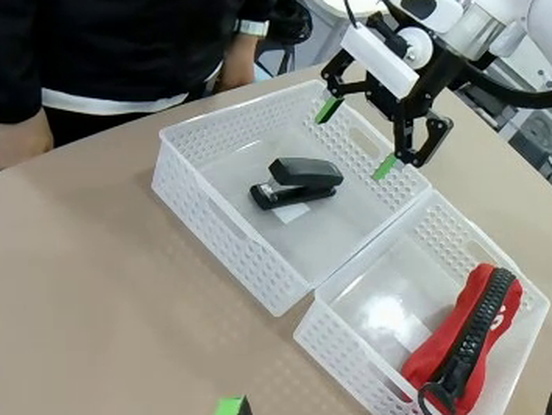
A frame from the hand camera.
Question: I need to know which is nearer the camera, pixel [3, 248] or pixel [248, 131].
a) pixel [3, 248] b) pixel [248, 131]
Answer: a

Question: How far into the scene is pixel [496, 228], counting from the camera?
a) 0.845 meters b) 1.697 meters
Answer: a

Question: How far is pixel [127, 148] from where the picture was taken?
a) 0.286 meters b) 1.320 meters c) 0.614 meters
Answer: c

